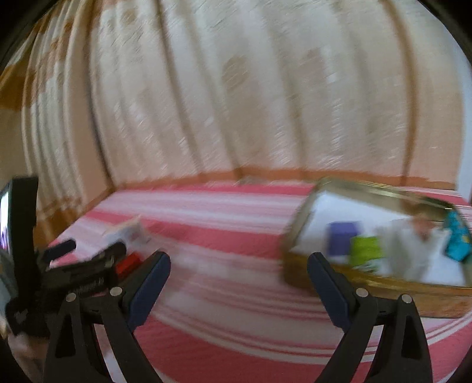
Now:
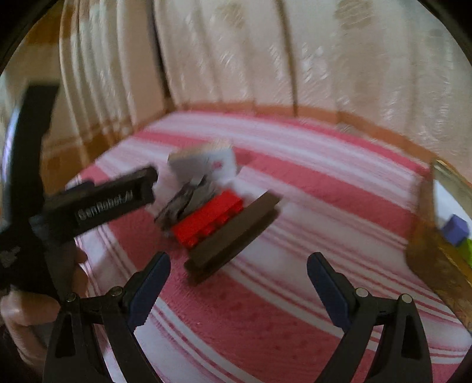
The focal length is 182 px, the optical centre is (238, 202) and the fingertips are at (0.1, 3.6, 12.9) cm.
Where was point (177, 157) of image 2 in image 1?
[109, 233]
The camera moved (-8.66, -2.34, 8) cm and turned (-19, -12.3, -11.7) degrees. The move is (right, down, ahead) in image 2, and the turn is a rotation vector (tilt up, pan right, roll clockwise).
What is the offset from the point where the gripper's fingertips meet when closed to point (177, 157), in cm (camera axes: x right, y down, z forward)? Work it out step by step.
In image 1: (109, 233)
Lens distortion: too large to triangulate
Depth by eye ≈ 19.3 cm
Right of the camera ≈ -6.8 cm
Down from the camera ≈ -5.1 cm
Offset = (right, down, depth) - fingertips = (-6.8, -5.1, 19.3) - (0.1, 3.6, 12.9) = (-6.9, -8.7, 6.4) cm
Between the fingers? no
